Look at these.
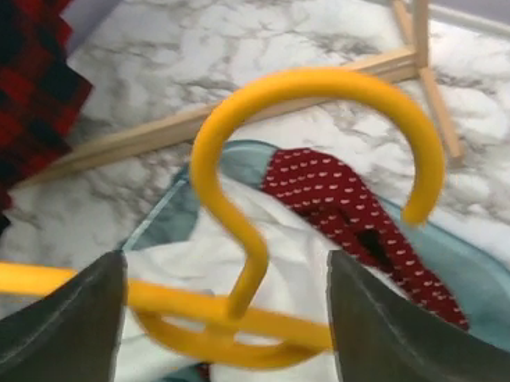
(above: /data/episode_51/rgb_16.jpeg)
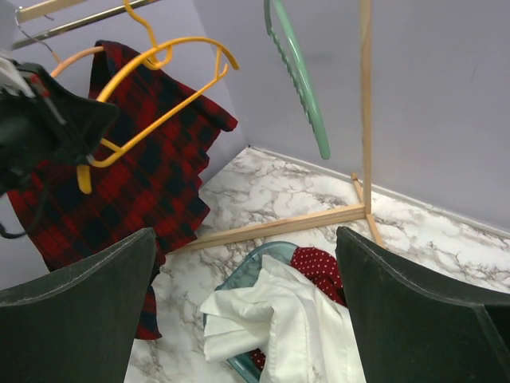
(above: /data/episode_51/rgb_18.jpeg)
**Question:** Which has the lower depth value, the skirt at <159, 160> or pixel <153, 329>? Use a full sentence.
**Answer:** For the skirt at <159, 160> versus pixel <153, 329>, closer to the camera is pixel <153, 329>.

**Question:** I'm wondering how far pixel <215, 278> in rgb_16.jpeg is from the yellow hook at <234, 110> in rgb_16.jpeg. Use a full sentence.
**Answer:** Pixel <215, 278> in rgb_16.jpeg lies at a distance from the yellow hook at <234, 110> in rgb_16.jpeg of about 25.6 cm.

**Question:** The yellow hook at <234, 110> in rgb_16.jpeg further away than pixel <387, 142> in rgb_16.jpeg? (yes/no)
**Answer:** No.

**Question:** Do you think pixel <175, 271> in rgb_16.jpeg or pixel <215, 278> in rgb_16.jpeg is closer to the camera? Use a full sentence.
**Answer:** Of pixel <175, 271> in rgb_16.jpeg and pixel <215, 278> in rgb_16.jpeg, nearest the camera position is pixel <215, 278> in rgb_16.jpeg.

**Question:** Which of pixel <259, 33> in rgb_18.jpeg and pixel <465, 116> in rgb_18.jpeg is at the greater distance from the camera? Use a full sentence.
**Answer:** Seen from the camera, of pixel <259, 33> in rgb_18.jpeg and pixel <465, 116> in rgb_18.jpeg the further one is pixel <259, 33> in rgb_18.jpeg.

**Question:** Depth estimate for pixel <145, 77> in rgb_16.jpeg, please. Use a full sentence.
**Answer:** The photo places pixel <145, 77> in rgb_16.jpeg at a depth of 77.0 cm.

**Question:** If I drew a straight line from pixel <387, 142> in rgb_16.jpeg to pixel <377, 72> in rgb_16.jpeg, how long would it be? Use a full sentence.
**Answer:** A string stretched from pixel <387, 142> in rgb_16.jpeg to pixel <377, 72> in rgb_16.jpeg would measure 8.3 cm.

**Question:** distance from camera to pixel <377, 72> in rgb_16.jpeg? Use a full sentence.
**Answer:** Relative to the camera, pixel <377, 72> in rgb_16.jpeg sits at a depth of 62.8 cm.

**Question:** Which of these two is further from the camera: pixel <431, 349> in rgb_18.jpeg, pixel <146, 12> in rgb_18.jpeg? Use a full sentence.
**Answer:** Seen from the camera, of pixel <431, 349> in rgb_18.jpeg and pixel <146, 12> in rgb_18.jpeg the further one is pixel <146, 12> in rgb_18.jpeg.

